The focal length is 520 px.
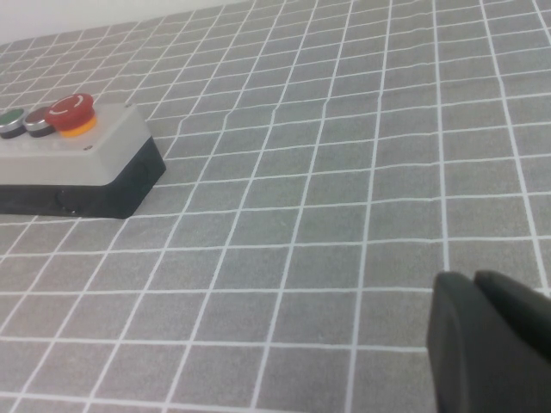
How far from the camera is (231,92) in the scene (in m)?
0.53

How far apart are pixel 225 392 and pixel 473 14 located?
1.414 ft

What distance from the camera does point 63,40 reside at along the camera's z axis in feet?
2.64

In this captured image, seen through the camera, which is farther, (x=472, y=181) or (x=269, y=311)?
(x=472, y=181)

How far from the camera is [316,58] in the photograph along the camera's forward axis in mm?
533

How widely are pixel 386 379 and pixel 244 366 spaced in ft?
0.24

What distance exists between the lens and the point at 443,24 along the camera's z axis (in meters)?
0.51

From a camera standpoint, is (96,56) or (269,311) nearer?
(269,311)

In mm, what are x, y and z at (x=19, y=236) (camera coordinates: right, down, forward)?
(-203, 19, 428)

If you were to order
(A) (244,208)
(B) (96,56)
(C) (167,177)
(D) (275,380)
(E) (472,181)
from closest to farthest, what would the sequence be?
(D) (275,380)
(E) (472,181)
(A) (244,208)
(C) (167,177)
(B) (96,56)

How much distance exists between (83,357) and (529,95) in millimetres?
351

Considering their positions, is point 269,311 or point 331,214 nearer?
point 269,311

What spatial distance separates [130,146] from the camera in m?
0.40

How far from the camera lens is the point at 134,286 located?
13.48 inches

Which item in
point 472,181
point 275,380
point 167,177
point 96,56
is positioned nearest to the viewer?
point 275,380

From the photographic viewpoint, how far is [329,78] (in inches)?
19.39

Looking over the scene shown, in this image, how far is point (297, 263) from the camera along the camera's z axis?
0.32m

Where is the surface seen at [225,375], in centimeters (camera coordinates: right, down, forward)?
(-2.2, 8.5, 27.0)

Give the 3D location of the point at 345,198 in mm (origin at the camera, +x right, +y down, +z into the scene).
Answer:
(52, -10, 353)

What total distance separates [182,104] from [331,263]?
29.2cm

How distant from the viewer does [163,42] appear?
685mm

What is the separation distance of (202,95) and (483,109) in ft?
0.90

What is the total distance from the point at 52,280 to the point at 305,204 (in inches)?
7.35
